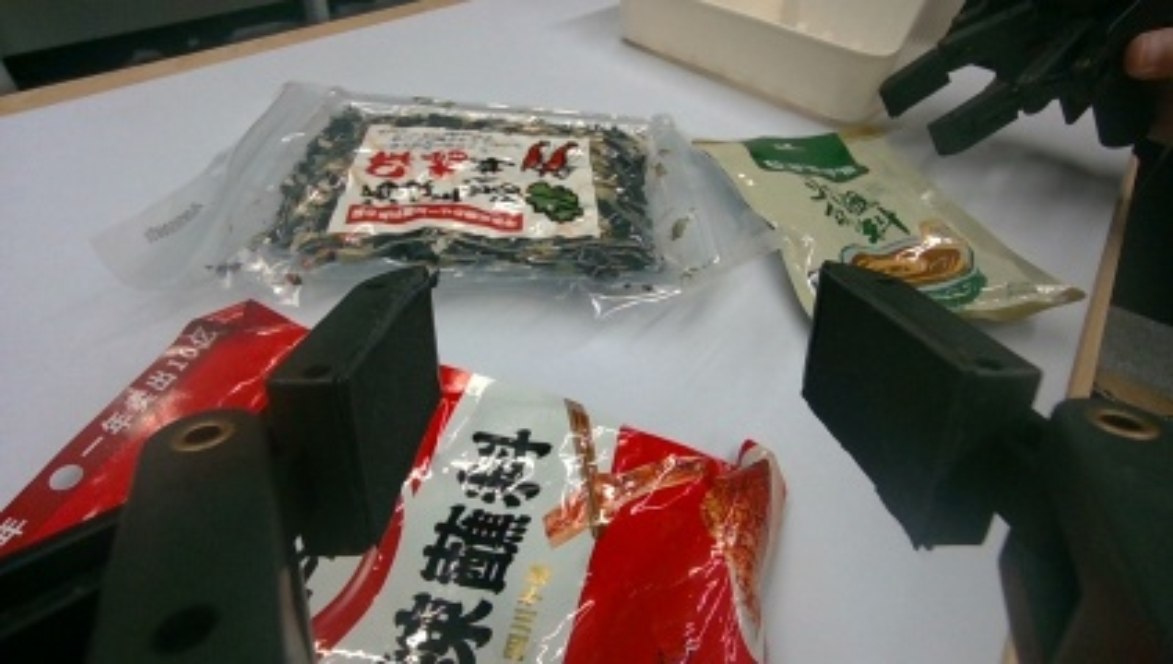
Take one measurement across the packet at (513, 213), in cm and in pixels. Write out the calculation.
Real size ≈ 27.2 cm
Edges: (192, 184), (765, 236)
Size in the image = √((765 - 192)² + (236 - 184)²) = 575 px
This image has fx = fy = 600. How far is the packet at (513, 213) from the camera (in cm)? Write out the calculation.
Distance = focal length × real size / size in the image = 600 × 27.2 / 575 = 28.4 cm
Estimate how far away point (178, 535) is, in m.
0.058
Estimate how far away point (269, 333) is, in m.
0.219
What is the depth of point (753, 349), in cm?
25.2
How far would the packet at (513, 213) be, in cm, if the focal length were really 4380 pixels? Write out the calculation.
Distance = focal length × real size / size in the image = 4380 × 27.2 / 575 = 207.2 cm
